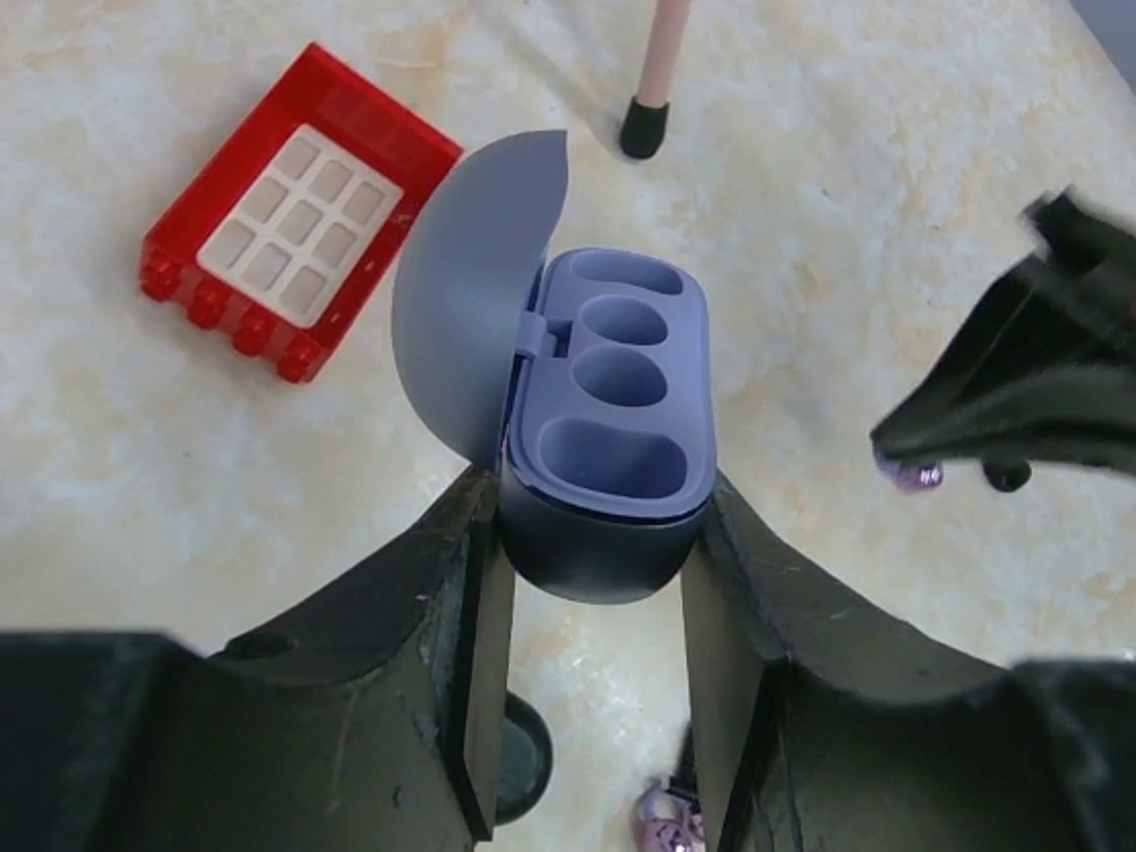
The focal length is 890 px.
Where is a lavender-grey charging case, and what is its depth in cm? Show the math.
Location: (552, 364)
Edges: (448, 176), (687, 554)
Span in the image = √((687 - 448)² + (554 - 176)²) = 447 px
True span ≈ 5.8 cm
Distance = focal length · true span / span in the image = 890 · 5.8 / 447 = 11.5 cm
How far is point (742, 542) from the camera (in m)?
0.103
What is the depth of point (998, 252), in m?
0.526
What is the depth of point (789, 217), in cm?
44.5
